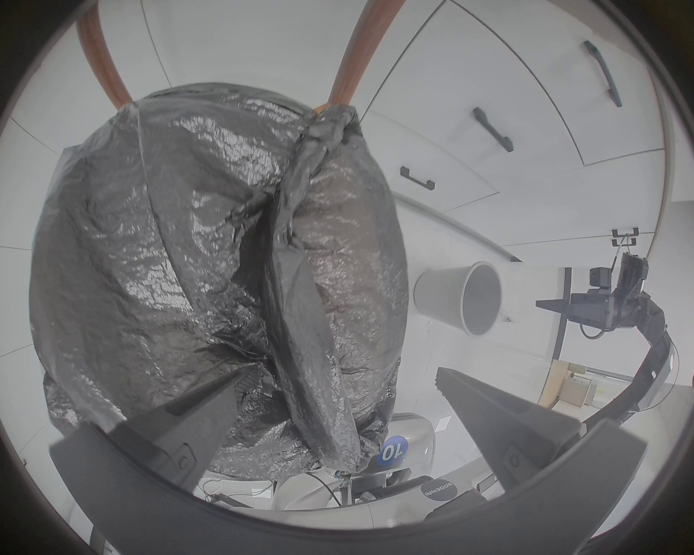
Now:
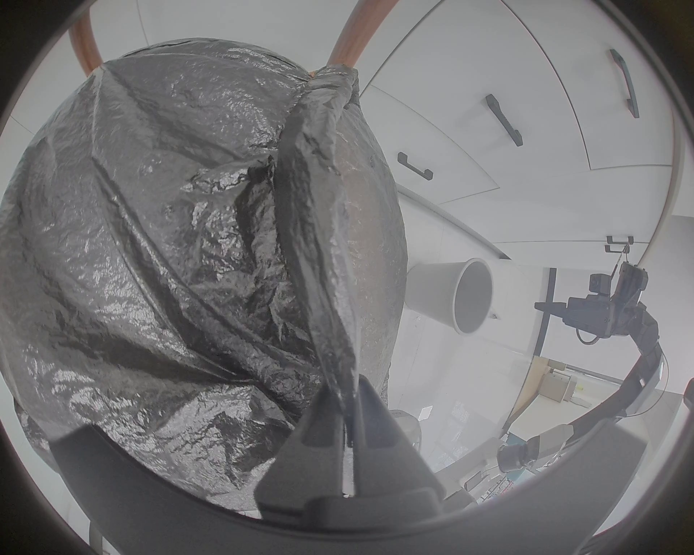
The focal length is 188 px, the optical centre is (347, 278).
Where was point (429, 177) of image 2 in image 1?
[432, 187]
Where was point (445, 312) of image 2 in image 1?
[454, 315]
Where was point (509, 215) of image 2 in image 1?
[512, 218]
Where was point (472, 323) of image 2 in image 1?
[481, 325]
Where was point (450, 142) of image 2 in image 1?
[446, 154]
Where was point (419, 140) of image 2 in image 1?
[418, 155]
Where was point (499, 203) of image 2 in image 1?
[501, 207]
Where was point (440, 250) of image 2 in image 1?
[448, 256]
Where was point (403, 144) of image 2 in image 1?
[404, 159]
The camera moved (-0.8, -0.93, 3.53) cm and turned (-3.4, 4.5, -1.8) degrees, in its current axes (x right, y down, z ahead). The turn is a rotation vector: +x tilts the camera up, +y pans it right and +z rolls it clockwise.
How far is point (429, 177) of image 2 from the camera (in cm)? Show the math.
In image 1: (432, 187)
Lens distortion: too large to triangulate
Depth ≈ 40.1 cm
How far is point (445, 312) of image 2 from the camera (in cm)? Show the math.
In image 1: (454, 315)
Lens distortion: too large to triangulate
Depth ≈ 47.1 cm
